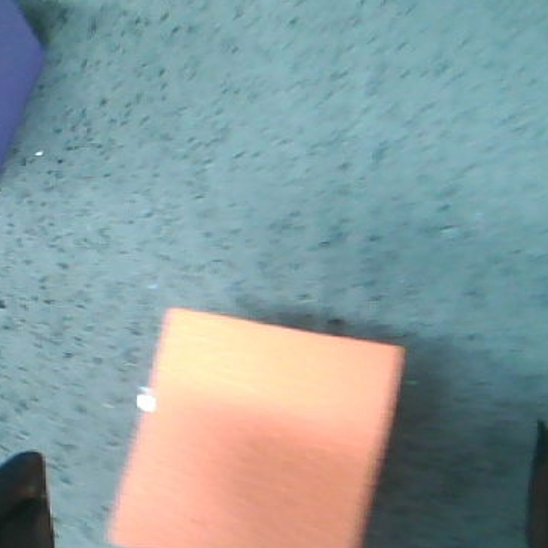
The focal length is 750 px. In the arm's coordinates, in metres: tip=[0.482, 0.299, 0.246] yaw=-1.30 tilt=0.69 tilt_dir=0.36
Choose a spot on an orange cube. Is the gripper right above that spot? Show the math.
Orange cube: pixel (253, 469)
Spot straight below the gripper: (316, 515)
Gap right in the image ≈ -0.015 m
Gap up in the image ≈ 0.011 m
Image right, in the arm's axes = (cos(yaw), sin(yaw)) = (cos(-1.30), sin(-1.30)) = (0.267, -0.964)
Image up, in the arm's axes = (-sin(yaw), cos(yaw)) = (0.964, 0.267)
Move = gap right × image right + gap up × image up = -0.015 × (0.267, -0.964) + 0.011 × (0.964, 0.267) = (0.007, 0.017) m
New position = tip + move = (0.482, 0.299) + (0.007, 0.017) = (0.489, 0.316) m
Distance to move = √(0.007² + 0.017²) = 0.018 m
Lined up (within 0.02 m)? 0.018 < 0.02, so yes
